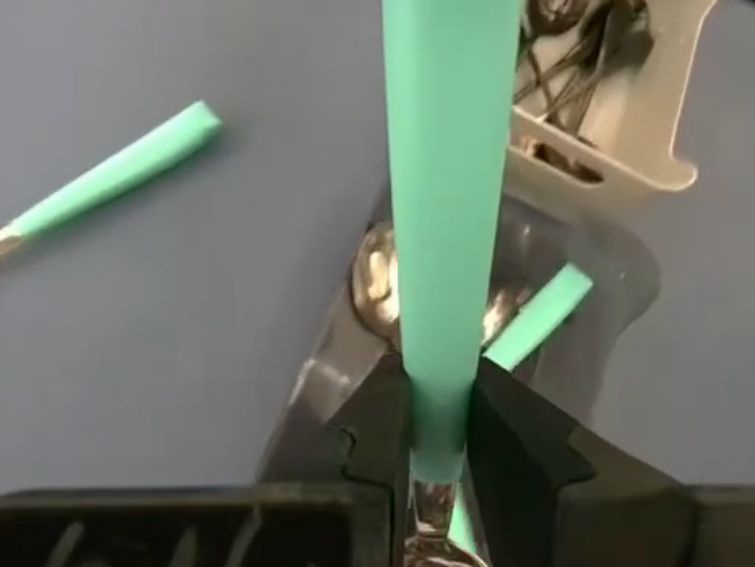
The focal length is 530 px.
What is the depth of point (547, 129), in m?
0.248
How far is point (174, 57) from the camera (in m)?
0.292
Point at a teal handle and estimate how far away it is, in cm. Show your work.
Position in the image: (166, 145)
Edge pixels: (24, 236), (213, 115)
Size in pixels = sqrt((213 - 24)^2 + (236 - 115)^2) = 224 px
Actual size: about 10.8 cm
Distance from the camera = focal length * actual size / size in pixels = 530 * 10.8 / 224 = 25.6 cm
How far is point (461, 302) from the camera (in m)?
0.079
